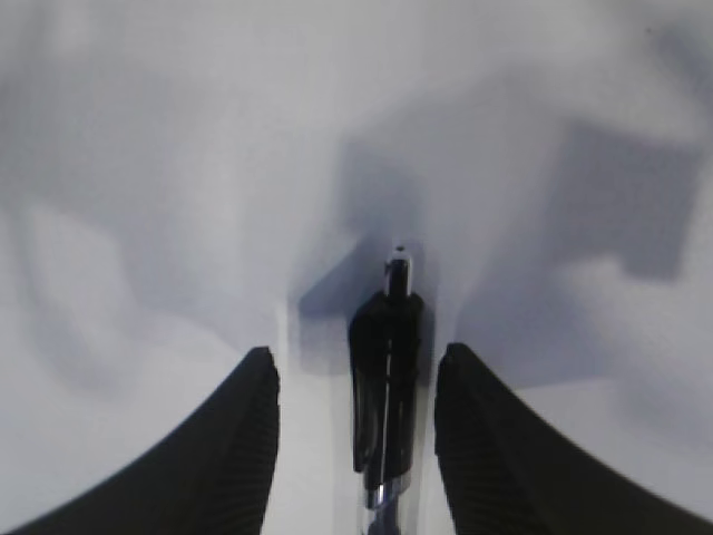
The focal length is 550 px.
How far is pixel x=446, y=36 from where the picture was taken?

10.3cm

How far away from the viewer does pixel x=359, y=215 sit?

11.8cm

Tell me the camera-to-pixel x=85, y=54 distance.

11.5cm

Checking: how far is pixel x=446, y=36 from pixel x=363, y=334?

6.3cm

